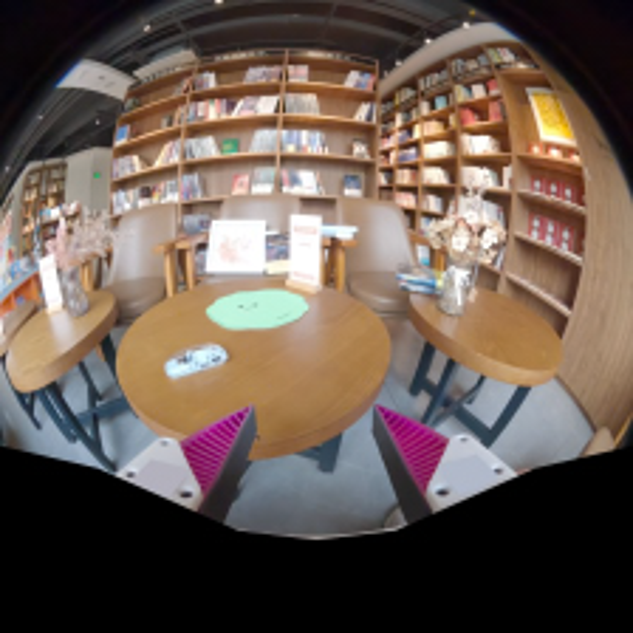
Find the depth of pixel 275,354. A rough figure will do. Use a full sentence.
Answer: From where the picture was taken, pixel 275,354 is about 44 cm away.
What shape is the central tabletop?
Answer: Round
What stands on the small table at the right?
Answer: A vase of dried flowers
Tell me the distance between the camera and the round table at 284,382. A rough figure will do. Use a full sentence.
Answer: Seen from the camera, the round table at 284,382 lies at a depth of 37 cm.
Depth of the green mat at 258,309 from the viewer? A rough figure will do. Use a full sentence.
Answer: From where the picture was taken, the green mat at 258,309 is about 59 cm away.
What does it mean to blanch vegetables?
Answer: Boil briefly, then chill in ice water
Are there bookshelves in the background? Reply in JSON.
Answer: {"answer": "yes"}
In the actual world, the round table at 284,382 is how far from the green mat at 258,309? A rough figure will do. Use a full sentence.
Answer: Measured in 3D, the distance from the round table at 284,382 to the green mat at 258,309 is 27 cm.
